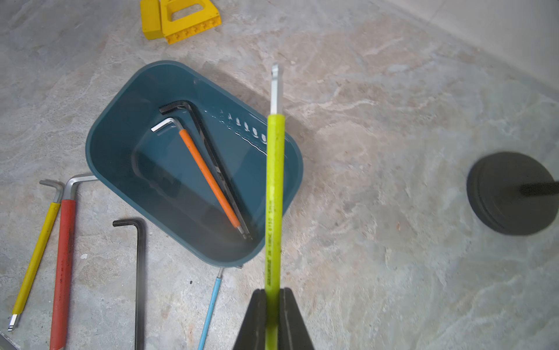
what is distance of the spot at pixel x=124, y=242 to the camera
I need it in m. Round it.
0.28 m.
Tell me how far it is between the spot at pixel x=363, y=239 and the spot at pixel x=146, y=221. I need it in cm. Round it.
32 cm.
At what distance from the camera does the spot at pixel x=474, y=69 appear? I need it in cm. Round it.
33 cm.
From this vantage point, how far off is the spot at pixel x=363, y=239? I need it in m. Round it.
0.28 m.
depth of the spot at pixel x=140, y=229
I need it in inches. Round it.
11 in.
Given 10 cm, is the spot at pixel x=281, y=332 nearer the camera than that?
Yes.
